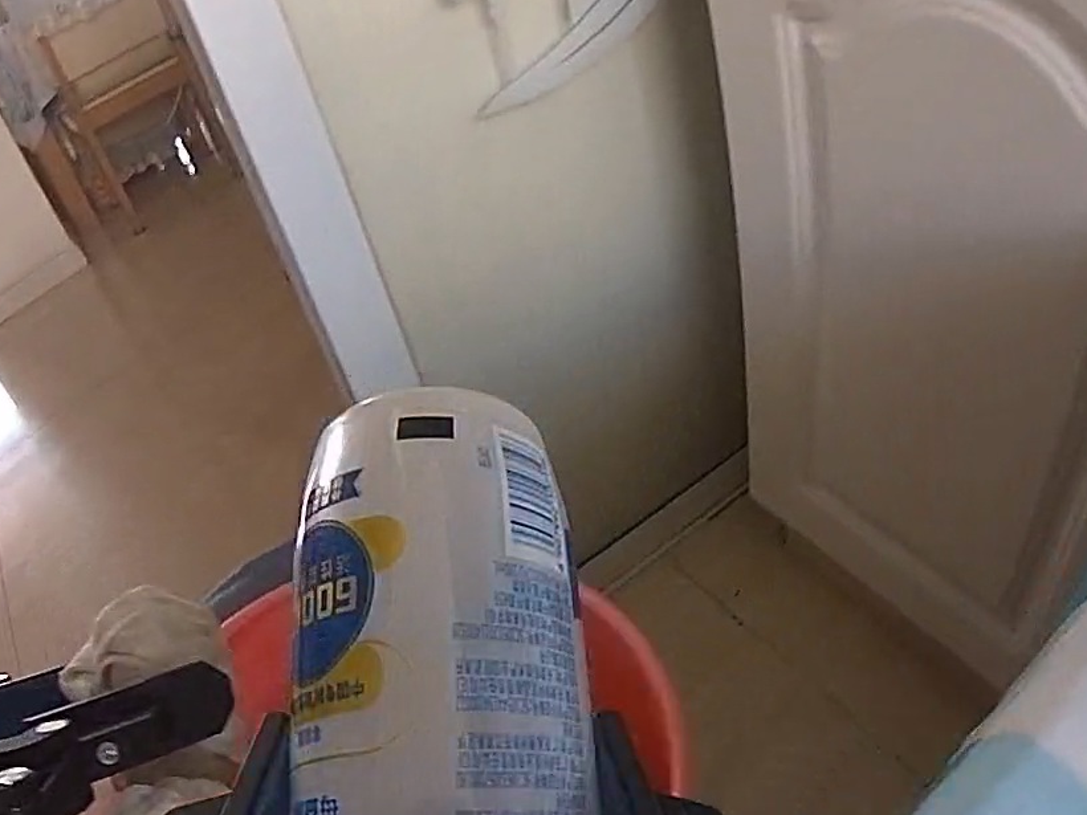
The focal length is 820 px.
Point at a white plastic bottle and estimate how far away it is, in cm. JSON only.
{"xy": [443, 744], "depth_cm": 8.9}
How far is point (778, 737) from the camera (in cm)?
74.5
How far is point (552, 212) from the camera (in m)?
0.61
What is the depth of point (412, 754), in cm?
8.9
